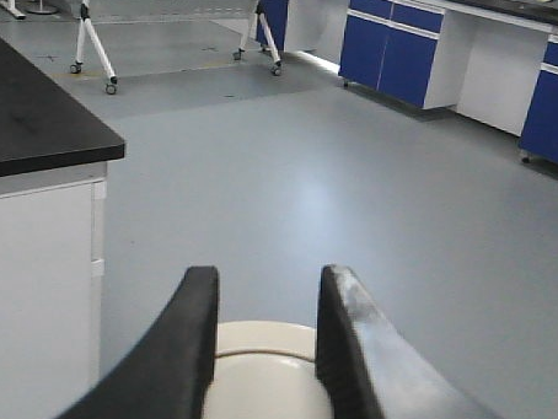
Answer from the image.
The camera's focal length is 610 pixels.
Q1. What depth would a depth sensor at the camera report for pixel (x=299, y=251)?
A1. about 2.18 m

Q2. camera to pixel (x=309, y=253) distance pls
A2. about 2.17 m

Q3. What's the spatial distance between pixel (x=471, y=327) and pixel (x=416, y=272)?
A3. about 0.31 m

Q4. how far between pixel (x=309, y=253) and pixel (x=299, y=251)
A4. about 0.04 m

